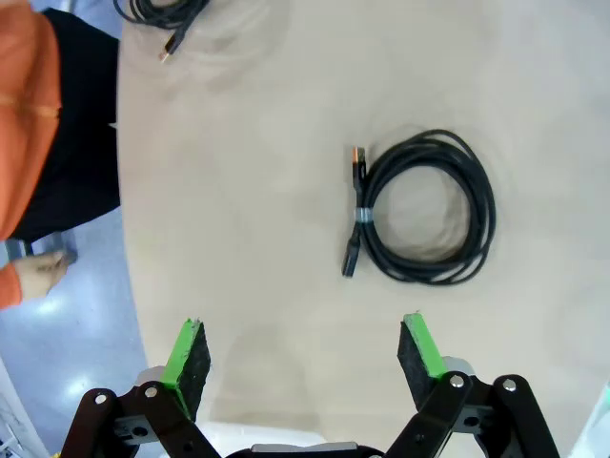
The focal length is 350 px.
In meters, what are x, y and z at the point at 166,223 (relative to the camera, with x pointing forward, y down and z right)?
(0.347, -0.012, -0.146)

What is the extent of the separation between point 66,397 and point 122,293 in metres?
1.295

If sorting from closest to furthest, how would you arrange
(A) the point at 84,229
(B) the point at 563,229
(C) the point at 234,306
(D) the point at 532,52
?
(D) the point at 532,52
(B) the point at 563,229
(C) the point at 234,306
(A) the point at 84,229

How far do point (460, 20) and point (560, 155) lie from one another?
0.154 meters

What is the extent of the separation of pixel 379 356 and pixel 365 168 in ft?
0.614

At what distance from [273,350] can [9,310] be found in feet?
8.677

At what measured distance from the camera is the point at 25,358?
192.8 centimetres

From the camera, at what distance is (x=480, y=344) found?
308 mm

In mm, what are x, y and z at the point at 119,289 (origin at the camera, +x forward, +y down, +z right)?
(1507, 264, -897)

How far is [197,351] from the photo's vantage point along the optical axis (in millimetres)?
125

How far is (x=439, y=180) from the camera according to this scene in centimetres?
28.4

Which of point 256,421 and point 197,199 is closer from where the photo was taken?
point 197,199

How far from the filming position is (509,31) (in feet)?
0.781

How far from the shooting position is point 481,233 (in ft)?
0.865

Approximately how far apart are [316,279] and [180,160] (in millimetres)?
180

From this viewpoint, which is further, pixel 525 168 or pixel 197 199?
pixel 197 199

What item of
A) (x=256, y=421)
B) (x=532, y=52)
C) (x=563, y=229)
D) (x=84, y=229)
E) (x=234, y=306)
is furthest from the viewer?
(x=84, y=229)

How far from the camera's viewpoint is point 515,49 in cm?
24.1

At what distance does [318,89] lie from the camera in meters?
0.288

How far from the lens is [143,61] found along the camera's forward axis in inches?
12.32

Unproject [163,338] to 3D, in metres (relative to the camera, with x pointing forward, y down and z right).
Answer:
(0.385, 0.125, -0.171)

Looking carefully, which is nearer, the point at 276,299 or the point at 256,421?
the point at 276,299

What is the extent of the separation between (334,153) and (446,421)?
25.3 cm
